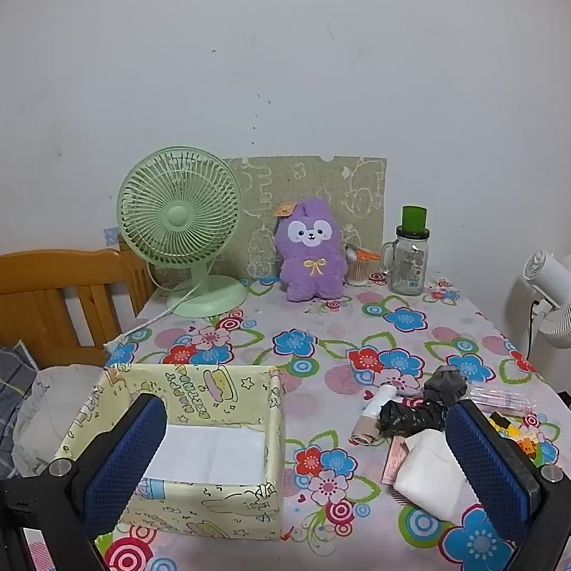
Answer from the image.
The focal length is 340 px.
(1) In the camera image, which way does the gripper travel when it goes straight from the green lid over to the purple plush toy: left or right?
Solution: Left
(2) If x runs from the photo's left edge rightward, is the purple plush toy's x minus the green lid's x negative?
Solution: Yes
